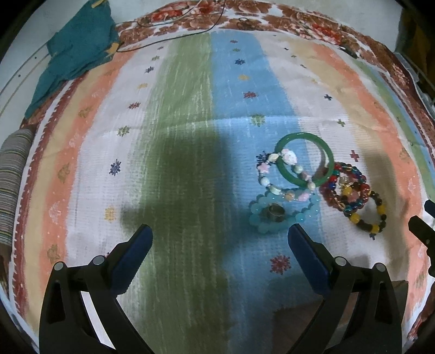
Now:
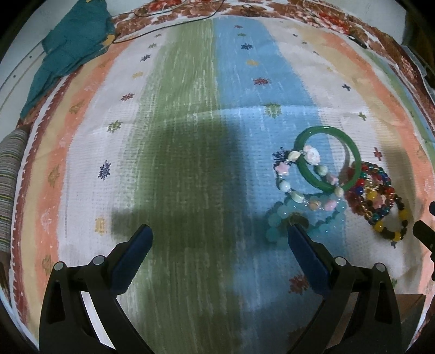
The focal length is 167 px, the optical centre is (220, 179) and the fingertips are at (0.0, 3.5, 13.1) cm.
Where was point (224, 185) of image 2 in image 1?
[215, 180]
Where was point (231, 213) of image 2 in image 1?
[220, 202]
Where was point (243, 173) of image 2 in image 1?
[231, 171]
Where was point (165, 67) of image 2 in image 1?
[167, 80]
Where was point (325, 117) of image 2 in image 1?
[304, 125]
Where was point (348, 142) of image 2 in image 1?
[323, 146]
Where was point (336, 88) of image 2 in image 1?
[317, 99]
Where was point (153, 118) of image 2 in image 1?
[157, 125]
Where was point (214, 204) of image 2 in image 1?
[207, 195]
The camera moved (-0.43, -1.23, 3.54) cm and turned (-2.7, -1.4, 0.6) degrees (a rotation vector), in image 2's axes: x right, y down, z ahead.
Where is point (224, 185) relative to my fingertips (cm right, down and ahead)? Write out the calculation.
Same point in image 1: (215, 180)
Lens distortion: small
With the camera's turn undone = (215, 180) rotated by (2.7, 1.4, -0.6) degrees = (219, 172)
Parallax in y = 172 - 185 = -13 px
Pixels from centre = 172 - 179 = -7 px
Depth = (focal length * move down - pixels from centre * move ahead) / parallax = (167 * (-1.23) - (-7) * 3.54) / (-13) = (-205.41 - (-24.78)) / (-13) = -180.63 / (-13) = 13.9 cm
Right of the camera = (x - centre x) * depth / focal length = (224 - 220) * 13.9 / 167 = 0.3 cm
Down from the camera = (y - centre y) * depth / focal length = (185 - 179) * 13.9 / 167 = 0.5 cm
Offset = (right, down, depth) - fingertips = (0.3, 0.5, 13.9) - (0.0, 3.5, 13.1) = (0.3, -3.0, 0.8) cm
Between the fingers? no
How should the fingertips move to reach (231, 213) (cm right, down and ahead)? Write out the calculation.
Same point in image 1: (220, 202)
Lens distortion: small
With the camera's turn undone = (220, 202) rotated by (2.7, 1.4, -0.6) degrees = (224, 194)
Parallax in y = 194 - 213 = -19 px
Pixels from centre = 194 - 179 = 15 px
Depth = (focal length * move down - pixels from centre * move ahead) / parallax = (167 * (-1.23) - 15 * 3.54) / (-19) = (-205.41 - 53.1) / (-19) = -258.51 / (-19) = 13.6 cm
Right of the camera = (x - centre x) * depth / focal length = (231 - 220) * 13.6 / 167 = 0.9 cm
Down from the camera = (y - centre y) * depth / focal length = (213 - 179) * 13.6 / 167 = 2.8 cm
Offset = (right, down, depth) - fingertips = (0.9, 2.8, 13.6) - (0.0, 3.5, 13.1) = (0.9, -0.7, 0.5) cm
Between the fingers? maybe
